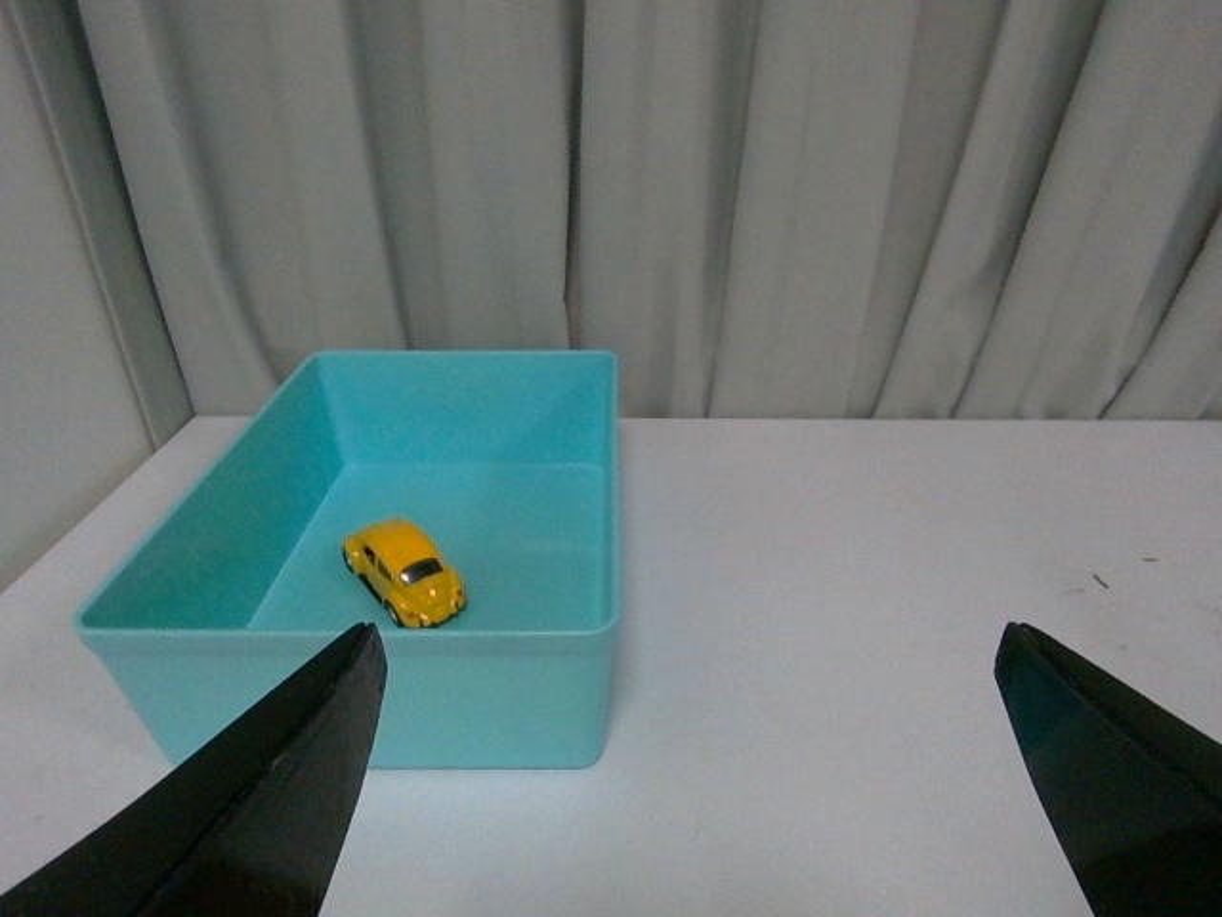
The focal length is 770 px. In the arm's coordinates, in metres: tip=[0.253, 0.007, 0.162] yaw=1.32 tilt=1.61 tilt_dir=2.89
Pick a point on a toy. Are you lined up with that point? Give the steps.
Toy: at (392, 554)
Spot straight below the gripper: below the image
Error right in the image ≈ -0.129 m
Error up in the image ≈ 0.286 m
Image right, in the arm's axes = (cos(yaw), sin(yaw)) = (cos(1.32), sin(1.32)) = (0.248, 0.969)
Image up, in the arm's axes = (-sin(yaw), cos(yaw)) = (-0.969, 0.248)
Move = error right · image right + error up · image up = -0.129 · (0.248, 0.969) + 0.286 · (-0.969, 0.248) = (-0.309, -0.054) m
Target = tip + move = (0.253, 0.007) + (-0.309, -0.054) = (-0.056, -0.047) m
Distance to move = √((-0.309)² + (-0.054)²) = 0.314 m
Lined up (within 0.02 m)? 0.314 ≥ 0.02, so no
